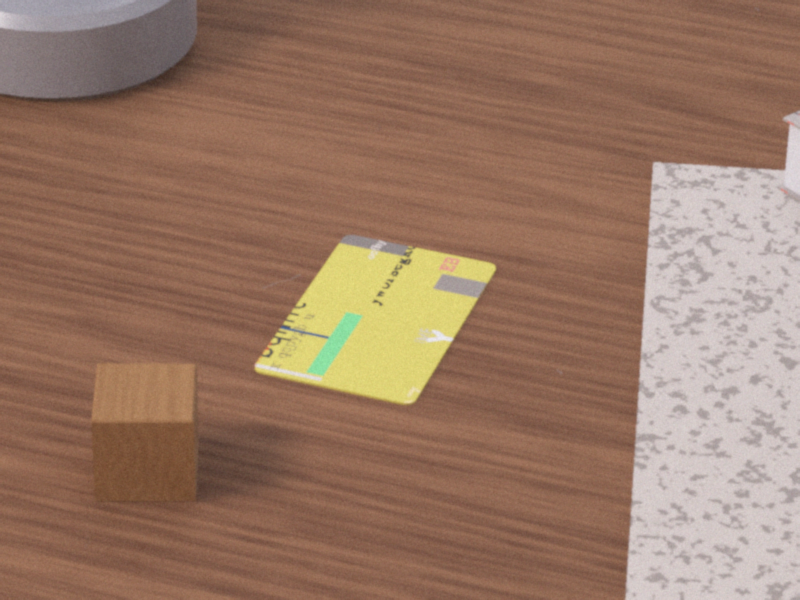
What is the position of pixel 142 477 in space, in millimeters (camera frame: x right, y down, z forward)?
(-77, 53, 983)

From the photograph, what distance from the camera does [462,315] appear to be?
107.4 centimetres

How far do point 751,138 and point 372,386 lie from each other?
20.6 centimetres

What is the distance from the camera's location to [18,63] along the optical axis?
3.848 ft

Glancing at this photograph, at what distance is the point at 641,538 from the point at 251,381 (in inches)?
5.65

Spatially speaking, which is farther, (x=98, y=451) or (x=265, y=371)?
(x=265, y=371)

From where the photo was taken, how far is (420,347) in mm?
1058

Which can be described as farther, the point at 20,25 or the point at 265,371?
the point at 20,25

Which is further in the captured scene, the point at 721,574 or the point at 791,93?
the point at 791,93

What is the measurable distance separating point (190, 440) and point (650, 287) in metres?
0.187

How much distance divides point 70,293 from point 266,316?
6.6cm

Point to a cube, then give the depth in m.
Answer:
[145, 432], 0.974 m

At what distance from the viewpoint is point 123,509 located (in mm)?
986

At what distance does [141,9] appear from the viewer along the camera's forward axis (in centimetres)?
117.6

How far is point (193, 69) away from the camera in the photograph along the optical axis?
1.206 metres

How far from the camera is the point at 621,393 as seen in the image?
3.412ft

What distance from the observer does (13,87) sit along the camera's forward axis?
1179 millimetres

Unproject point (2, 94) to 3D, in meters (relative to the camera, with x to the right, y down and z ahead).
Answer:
(-0.142, -0.074, 1.183)
